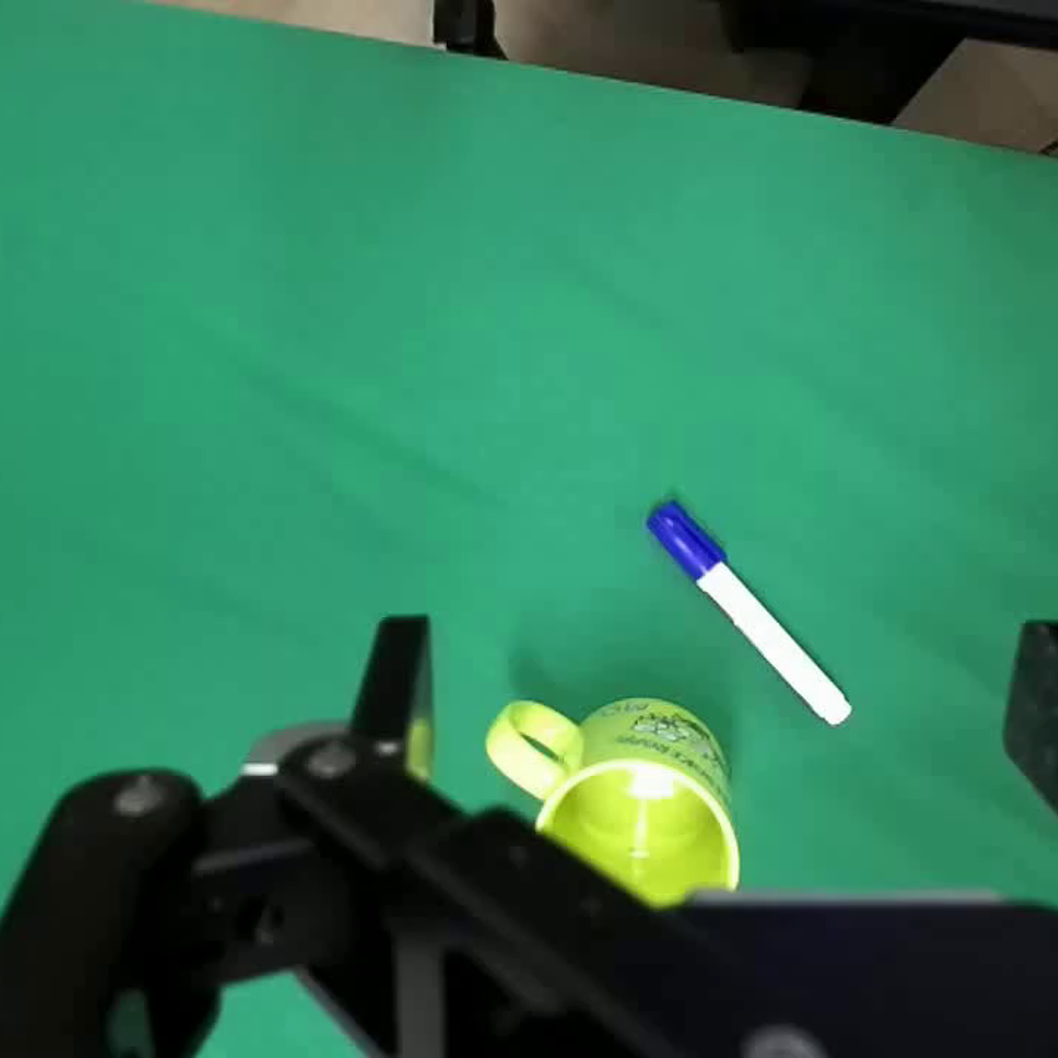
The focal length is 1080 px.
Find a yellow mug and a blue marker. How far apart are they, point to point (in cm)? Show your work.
Yellow mug: pixel (647, 808), depth ≈ 53.4 cm
Blue marker: pixel (753, 616), depth ≈ 50.3 cm
Gap in the image plane ≈ 10.8 cm
Depth gap = 53.4 - 50.3 = 3.1 cm
Straight-line distance = √(gap in the image plane² + depth gap²) = √(10.8² + 3.1²) = 11.2 cm
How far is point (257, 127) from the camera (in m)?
0.520
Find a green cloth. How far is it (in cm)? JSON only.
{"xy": [21, 366], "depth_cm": 55.7}
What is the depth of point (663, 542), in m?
0.508
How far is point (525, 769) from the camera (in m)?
0.474
